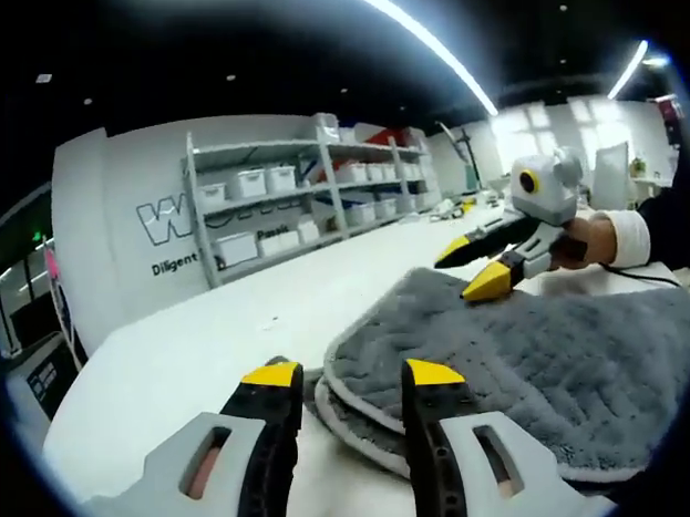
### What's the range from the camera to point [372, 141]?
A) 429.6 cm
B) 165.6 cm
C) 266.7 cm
A

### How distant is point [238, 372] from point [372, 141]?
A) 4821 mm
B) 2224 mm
A

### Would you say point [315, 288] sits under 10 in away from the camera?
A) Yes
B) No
B

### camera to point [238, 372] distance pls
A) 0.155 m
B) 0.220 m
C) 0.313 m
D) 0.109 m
B

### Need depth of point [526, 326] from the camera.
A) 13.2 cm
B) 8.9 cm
A

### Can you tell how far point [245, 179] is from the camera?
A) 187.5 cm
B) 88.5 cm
A

